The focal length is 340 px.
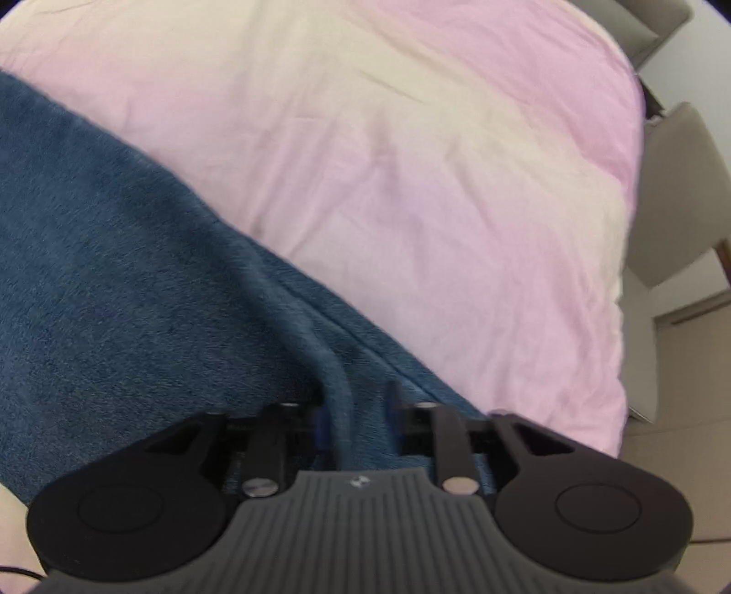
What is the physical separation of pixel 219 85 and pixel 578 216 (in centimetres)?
29.4

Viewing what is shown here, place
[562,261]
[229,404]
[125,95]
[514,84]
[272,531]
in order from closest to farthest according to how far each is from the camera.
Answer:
[272,531], [229,404], [125,95], [562,261], [514,84]

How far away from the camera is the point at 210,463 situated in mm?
66

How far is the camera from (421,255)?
18.9 centimetres

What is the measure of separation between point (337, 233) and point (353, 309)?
4.1 centimetres

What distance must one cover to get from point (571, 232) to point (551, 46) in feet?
0.97

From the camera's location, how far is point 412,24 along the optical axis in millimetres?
257

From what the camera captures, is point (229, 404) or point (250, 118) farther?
point (250, 118)

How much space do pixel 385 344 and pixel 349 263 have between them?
4.4 cm

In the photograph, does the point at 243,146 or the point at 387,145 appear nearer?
the point at 243,146

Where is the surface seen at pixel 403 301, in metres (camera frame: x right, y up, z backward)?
(0.019, 0.003, -0.178)

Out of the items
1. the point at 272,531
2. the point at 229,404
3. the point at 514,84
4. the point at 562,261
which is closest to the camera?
the point at 272,531

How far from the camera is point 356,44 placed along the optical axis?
0.23m

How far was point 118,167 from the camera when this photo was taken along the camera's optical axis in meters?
0.12

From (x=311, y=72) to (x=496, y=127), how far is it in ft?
0.53

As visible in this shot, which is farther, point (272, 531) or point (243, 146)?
point (243, 146)

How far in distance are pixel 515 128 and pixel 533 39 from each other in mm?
187

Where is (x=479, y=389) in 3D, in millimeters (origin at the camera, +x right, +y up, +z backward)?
(63, -46, -184)

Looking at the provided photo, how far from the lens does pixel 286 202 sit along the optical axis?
6.69 inches

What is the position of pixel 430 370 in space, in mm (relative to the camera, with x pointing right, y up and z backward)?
(32, -32, -174)

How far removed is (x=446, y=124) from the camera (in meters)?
0.23

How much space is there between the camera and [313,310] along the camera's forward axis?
0.16 m

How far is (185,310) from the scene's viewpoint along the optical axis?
0.12m
